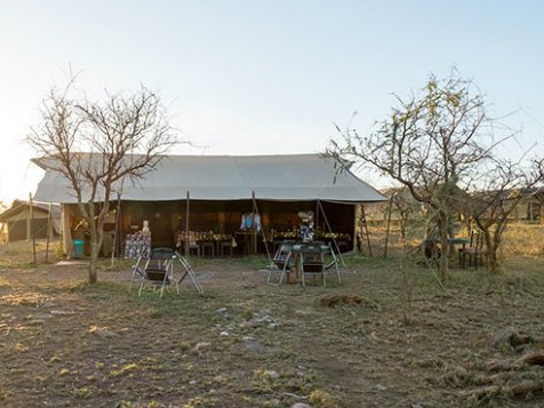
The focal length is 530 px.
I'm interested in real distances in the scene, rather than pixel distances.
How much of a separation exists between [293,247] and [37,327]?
507cm

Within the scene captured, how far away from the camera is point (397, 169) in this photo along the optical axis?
1012 cm

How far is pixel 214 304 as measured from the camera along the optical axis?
25.3 feet

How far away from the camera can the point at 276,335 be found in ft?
19.4

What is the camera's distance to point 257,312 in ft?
23.5

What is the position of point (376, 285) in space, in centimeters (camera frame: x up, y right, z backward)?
(-150, 189, -1008)

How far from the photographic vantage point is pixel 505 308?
25.5 ft

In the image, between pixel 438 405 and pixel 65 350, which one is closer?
pixel 438 405

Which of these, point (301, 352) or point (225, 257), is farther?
point (225, 257)

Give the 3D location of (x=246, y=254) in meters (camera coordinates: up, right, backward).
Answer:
(-1.59, -0.84, -16.71)

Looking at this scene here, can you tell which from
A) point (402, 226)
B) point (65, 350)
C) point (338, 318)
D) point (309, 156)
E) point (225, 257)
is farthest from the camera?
point (309, 156)

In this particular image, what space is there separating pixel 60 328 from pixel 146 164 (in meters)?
5.08

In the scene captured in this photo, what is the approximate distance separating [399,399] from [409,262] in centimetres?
1009

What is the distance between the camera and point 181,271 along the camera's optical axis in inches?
490

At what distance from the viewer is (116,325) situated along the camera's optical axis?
6203mm

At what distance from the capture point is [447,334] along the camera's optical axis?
6075 millimetres

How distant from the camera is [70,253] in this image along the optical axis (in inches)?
619

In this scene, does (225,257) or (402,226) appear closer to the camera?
(402,226)

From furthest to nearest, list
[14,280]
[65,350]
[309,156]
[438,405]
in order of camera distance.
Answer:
[309,156], [14,280], [65,350], [438,405]

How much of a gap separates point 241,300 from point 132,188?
28.8 ft

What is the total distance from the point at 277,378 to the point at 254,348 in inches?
38.7

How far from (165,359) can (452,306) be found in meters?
4.50

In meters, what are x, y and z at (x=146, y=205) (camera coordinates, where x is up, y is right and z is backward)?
(-0.04, -4.14, -17.12)
